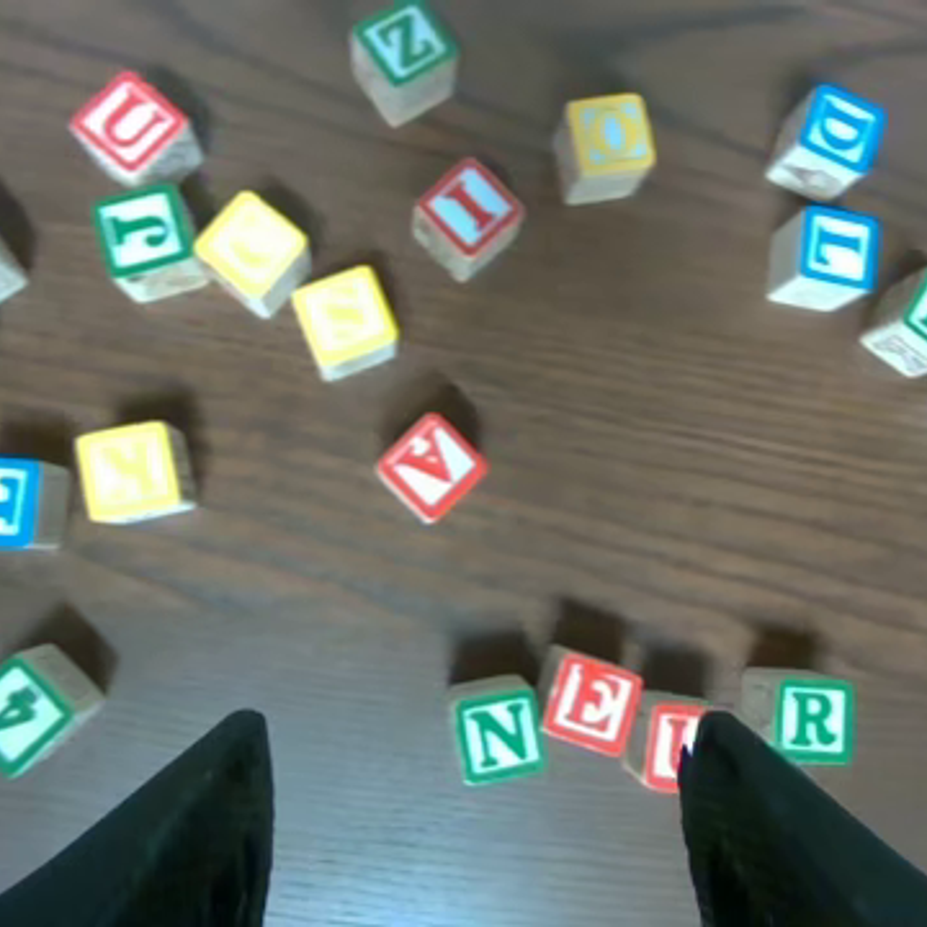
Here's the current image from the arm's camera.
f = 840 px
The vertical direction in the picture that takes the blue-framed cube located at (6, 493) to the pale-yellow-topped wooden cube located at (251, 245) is up.
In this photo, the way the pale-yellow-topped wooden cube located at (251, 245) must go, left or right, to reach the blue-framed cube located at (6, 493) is left.
